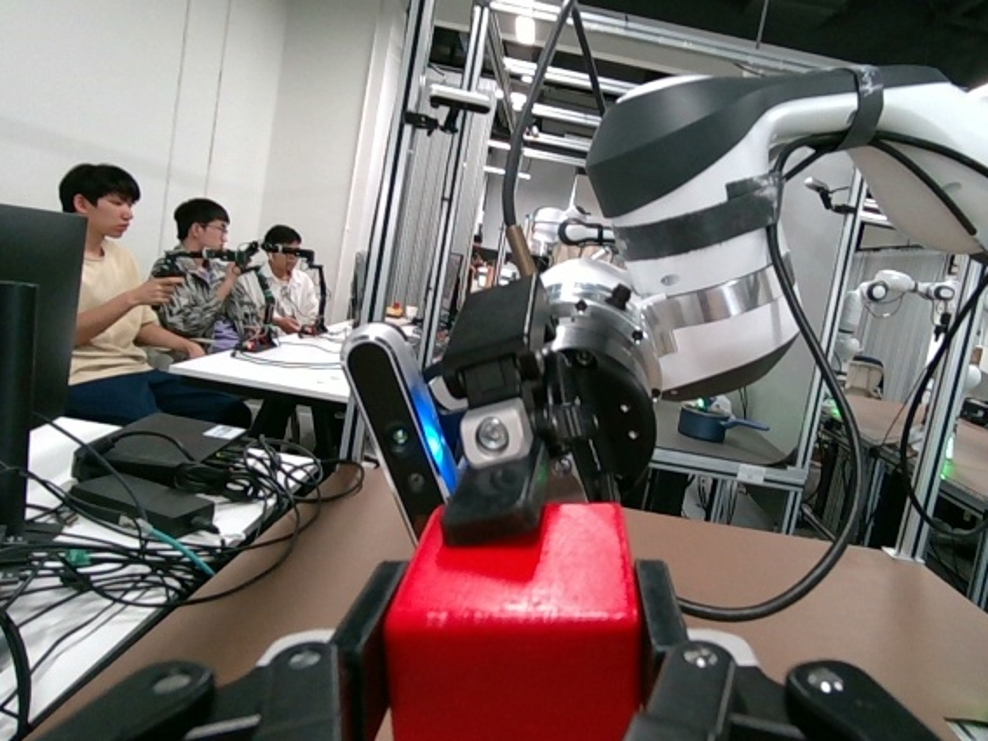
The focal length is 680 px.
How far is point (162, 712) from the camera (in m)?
0.099
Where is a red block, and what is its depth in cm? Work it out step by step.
Position in the image: (513, 633)
Endpoints: (387, 627), (640, 627)
Apparent span = 640 - 387 = 253 px
Physical span ≈ 4.7 cm
Distance = focal length × physical span / apparent span = 680 × 4.7 / 253 = 12.6 cm
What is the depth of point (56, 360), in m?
1.040
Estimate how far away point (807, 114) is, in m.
0.390
